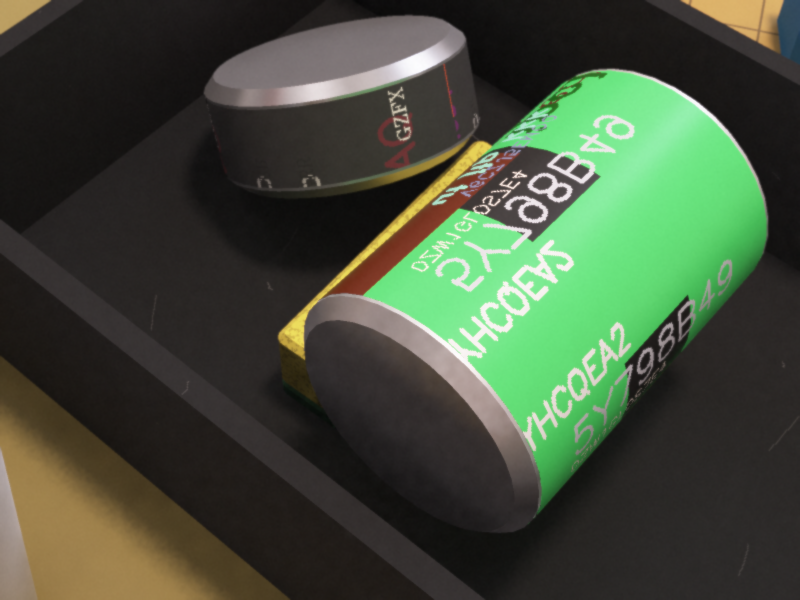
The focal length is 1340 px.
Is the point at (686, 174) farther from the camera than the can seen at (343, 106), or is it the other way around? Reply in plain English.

Farther: the can seen at (343, 106)

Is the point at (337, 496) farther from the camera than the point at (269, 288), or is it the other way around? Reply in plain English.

Farther: the point at (269, 288)

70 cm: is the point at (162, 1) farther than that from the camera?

no

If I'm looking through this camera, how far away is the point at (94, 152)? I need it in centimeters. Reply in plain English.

It's 45.1 cm away.

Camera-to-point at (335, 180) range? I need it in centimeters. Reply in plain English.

Around 39.9 cm.

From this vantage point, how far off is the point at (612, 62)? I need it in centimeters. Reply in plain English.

I'd say 43.7 cm.

